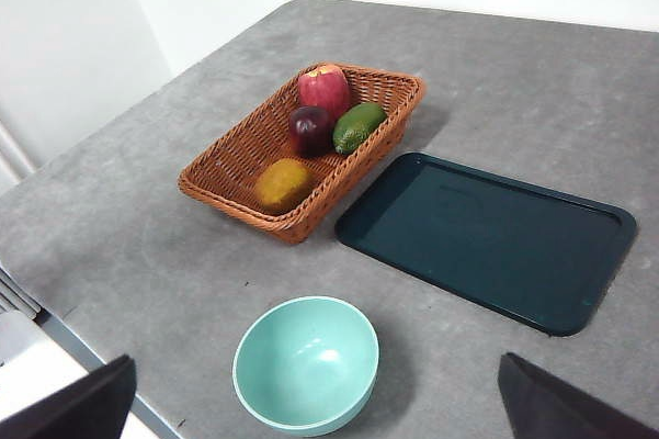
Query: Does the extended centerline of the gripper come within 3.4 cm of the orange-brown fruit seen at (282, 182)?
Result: No.
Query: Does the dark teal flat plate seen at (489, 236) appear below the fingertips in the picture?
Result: No.
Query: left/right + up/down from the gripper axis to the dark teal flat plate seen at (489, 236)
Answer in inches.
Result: Right 6.9 in, then down 3.8 in.
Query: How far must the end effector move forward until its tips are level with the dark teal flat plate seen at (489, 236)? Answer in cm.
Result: 36.9 cm.
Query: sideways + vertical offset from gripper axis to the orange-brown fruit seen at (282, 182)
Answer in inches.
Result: Left 1.5 in, then down 2.2 in.
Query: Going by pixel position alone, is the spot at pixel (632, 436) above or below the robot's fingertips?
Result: Below.
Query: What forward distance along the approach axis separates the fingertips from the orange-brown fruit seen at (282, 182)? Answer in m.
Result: 0.437 m.
